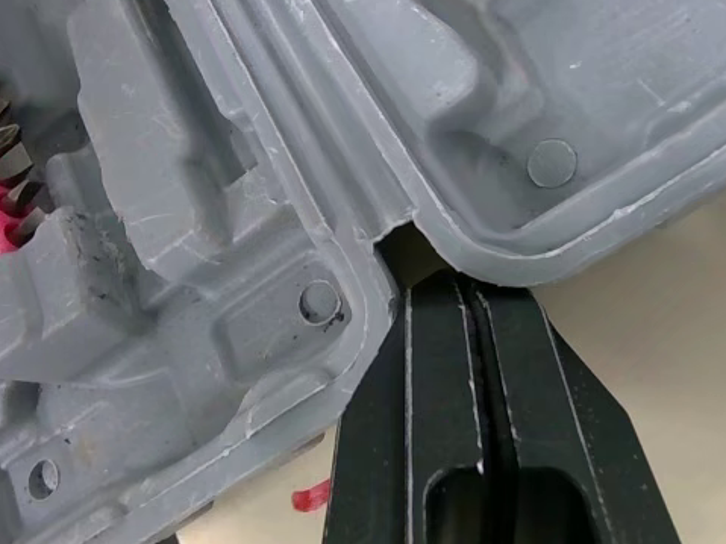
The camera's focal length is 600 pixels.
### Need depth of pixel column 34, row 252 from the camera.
12.1 centimeters

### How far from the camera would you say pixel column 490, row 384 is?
7.0 centimeters

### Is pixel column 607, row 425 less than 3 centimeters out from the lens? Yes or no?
No

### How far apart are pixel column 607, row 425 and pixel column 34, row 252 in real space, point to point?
11.0 centimeters

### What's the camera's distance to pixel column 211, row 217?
10.6 centimeters

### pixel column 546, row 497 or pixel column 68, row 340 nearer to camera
Pixel column 546, row 497

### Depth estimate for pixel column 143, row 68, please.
11.7 centimeters

